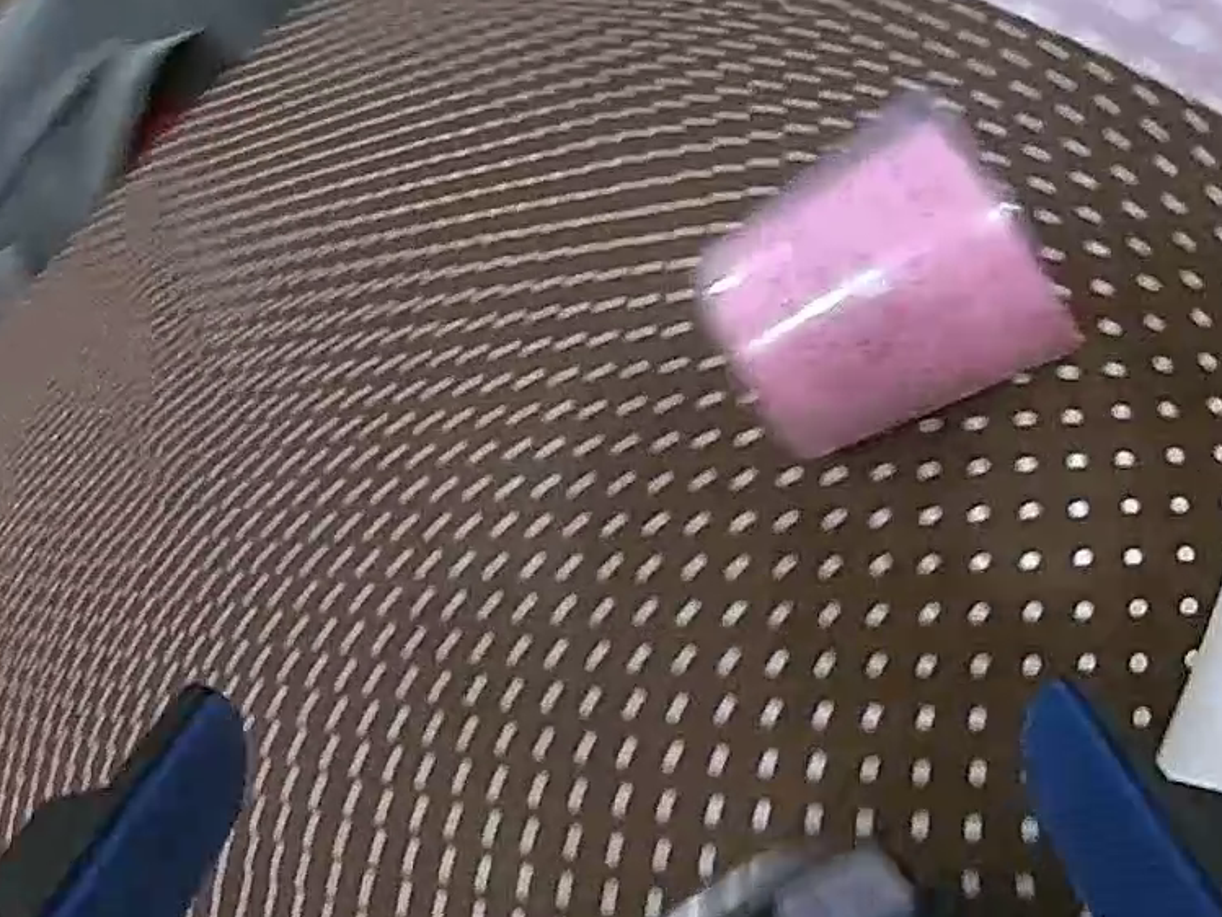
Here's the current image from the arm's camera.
Question: In this gripper camera view, is the pink cup narrow enough to fit between fingers that open to 3.6 cm?
1) No
2) Yes
Answer: 1

Question: Considering only horizontal position, should the pink cup be moved right or left to be centred in the frame?
1) left
2) right
Answer: 1

